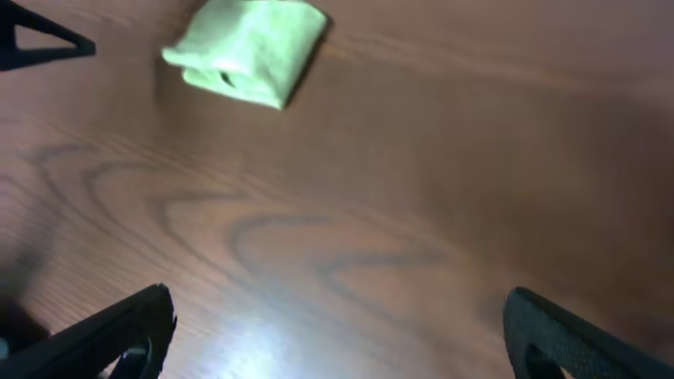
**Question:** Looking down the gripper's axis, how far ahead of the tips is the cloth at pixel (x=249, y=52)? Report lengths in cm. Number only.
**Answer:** 29.2

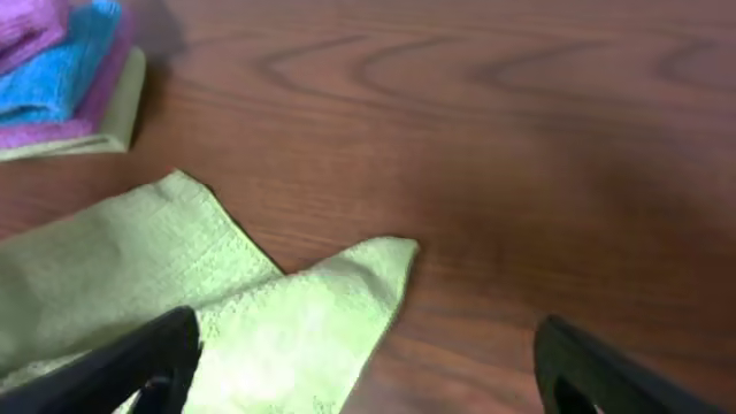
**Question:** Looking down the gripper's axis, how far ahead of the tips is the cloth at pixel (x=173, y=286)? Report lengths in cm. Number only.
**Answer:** 14.5

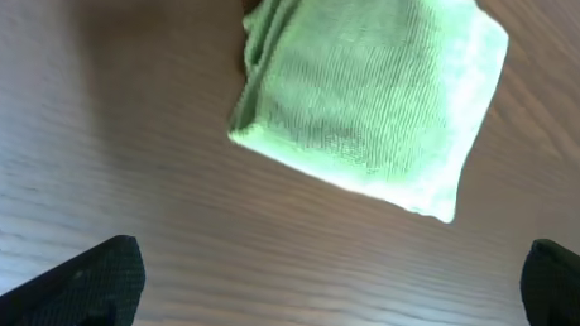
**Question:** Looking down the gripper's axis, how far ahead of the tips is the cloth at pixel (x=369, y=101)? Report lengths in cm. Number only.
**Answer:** 9.2

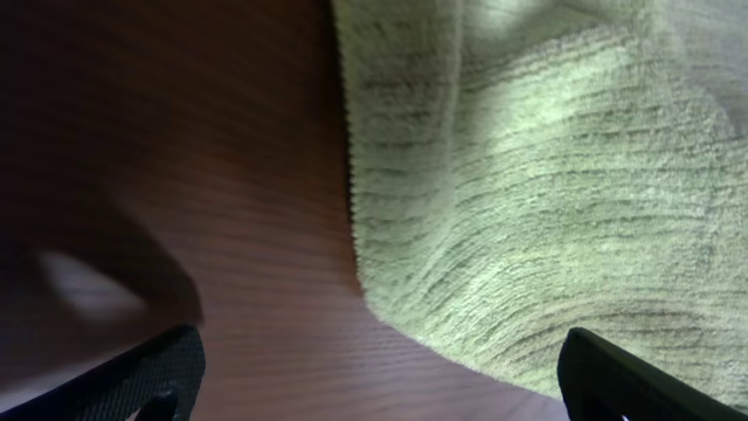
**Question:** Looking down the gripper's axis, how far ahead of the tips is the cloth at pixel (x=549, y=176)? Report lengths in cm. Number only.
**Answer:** 7.2

